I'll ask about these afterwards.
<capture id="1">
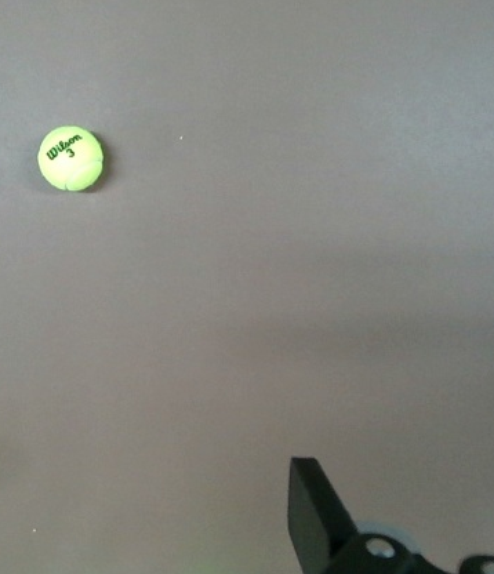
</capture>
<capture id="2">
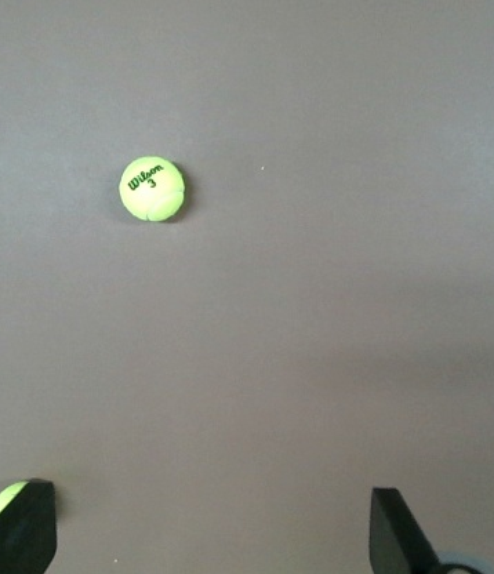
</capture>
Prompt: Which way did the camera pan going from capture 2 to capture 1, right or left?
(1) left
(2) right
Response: 2

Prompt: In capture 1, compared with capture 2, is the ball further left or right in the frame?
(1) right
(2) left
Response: 2

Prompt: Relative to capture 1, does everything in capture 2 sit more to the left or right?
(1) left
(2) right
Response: 2

